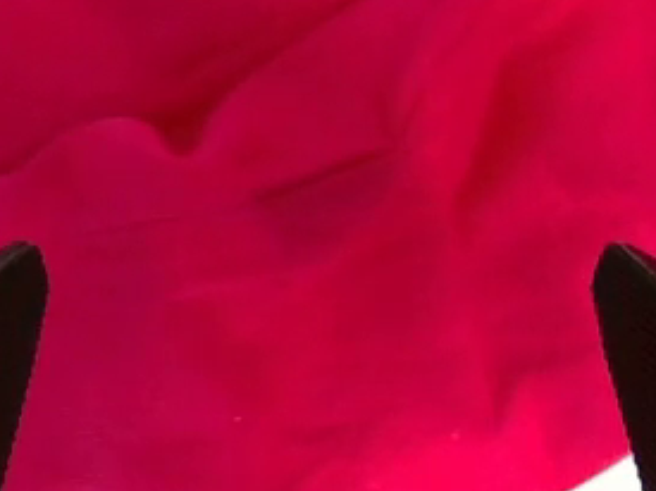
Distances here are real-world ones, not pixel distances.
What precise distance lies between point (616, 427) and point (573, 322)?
0.97 inches

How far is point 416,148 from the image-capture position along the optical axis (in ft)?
0.637

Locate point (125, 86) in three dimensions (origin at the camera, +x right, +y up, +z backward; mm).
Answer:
(-43, 34, -195)

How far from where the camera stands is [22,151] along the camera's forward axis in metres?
0.201

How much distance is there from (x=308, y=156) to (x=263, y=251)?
0.022 metres

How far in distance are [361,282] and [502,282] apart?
0.097ft

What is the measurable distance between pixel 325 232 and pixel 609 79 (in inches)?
2.61

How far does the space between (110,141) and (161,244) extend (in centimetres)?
2.4

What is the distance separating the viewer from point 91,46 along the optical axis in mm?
194

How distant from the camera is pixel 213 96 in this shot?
0.635ft

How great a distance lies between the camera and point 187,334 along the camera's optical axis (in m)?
0.198

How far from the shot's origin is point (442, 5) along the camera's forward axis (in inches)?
7.23

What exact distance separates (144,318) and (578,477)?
9.9cm

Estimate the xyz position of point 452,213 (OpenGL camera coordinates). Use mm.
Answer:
(26, 7, -198)

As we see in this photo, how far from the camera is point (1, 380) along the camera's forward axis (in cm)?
13.4

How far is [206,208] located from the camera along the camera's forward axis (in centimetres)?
19.5

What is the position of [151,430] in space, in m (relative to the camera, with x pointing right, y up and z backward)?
(-0.036, -0.038, -0.198)

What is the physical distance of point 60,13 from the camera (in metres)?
0.194
